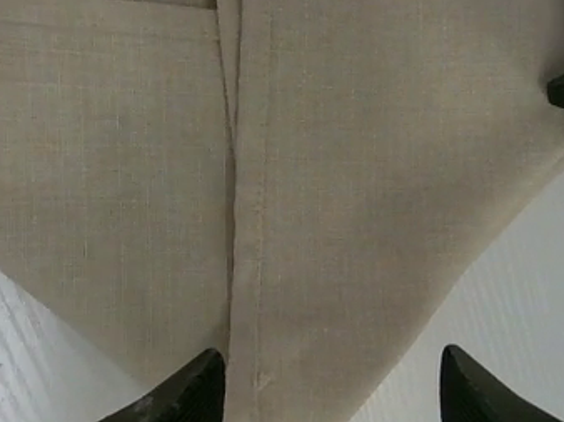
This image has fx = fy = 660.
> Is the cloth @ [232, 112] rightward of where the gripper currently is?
no
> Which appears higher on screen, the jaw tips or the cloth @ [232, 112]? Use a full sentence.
In the image, the cloth @ [232, 112] appears higher than the jaw tips.
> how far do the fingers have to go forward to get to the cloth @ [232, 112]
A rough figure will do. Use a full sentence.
Depth-wise, along the approach, the cloth @ [232, 112] lies in front of the fingers by 103 mm.
